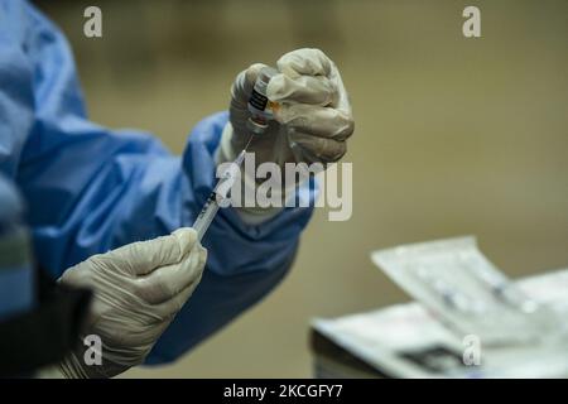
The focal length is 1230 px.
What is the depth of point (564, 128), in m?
1.122
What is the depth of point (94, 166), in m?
1.135
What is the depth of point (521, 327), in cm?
116.6
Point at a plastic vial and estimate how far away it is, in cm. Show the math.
Position in the image: (261, 102)
Edges: (256, 134), (266, 67)
Apparent size = sqrt((266 - 256)^2 + (134 - 67)^2) = 68 px
Real size: about 4.7 cm
Depth = focal length * real size / apparent size = 1230 * 4.7 / 68 = 85.0 cm
